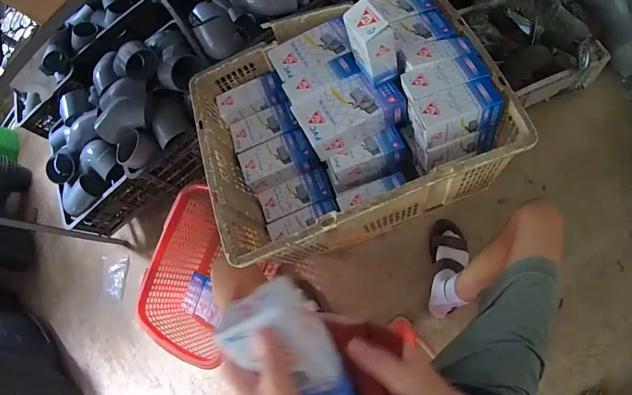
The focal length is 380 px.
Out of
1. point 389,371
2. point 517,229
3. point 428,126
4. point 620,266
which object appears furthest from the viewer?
point 620,266

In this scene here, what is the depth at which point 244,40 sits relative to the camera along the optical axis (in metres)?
0.893

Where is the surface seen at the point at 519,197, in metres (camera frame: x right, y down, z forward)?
(0.609, -0.022, 1.020)

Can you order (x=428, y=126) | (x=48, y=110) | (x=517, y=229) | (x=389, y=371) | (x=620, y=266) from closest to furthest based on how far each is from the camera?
(x=389, y=371) → (x=428, y=126) → (x=517, y=229) → (x=620, y=266) → (x=48, y=110)

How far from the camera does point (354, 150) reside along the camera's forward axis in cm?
61.9

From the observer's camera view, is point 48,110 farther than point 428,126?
Yes

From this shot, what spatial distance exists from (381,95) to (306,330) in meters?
0.405

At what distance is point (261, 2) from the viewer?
87.7cm

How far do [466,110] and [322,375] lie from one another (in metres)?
0.407

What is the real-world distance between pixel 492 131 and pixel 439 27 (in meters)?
0.188

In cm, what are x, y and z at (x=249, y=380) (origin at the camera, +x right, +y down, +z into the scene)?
(-5.2, 14.0, 26.4)

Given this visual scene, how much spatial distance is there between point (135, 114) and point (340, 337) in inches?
32.40

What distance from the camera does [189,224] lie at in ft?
3.363

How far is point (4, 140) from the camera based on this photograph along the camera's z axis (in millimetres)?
1482

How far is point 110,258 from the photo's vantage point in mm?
1257

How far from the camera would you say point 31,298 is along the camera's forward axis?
4.127ft

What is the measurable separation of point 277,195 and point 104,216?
697 millimetres

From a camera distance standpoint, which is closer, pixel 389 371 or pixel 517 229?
pixel 389 371

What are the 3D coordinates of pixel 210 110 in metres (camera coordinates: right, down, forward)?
(-0.188, -0.164, 0.659)

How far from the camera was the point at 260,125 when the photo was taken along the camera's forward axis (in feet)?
2.262

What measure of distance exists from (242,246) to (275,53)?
1.104 ft

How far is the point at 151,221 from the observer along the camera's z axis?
127.5 cm
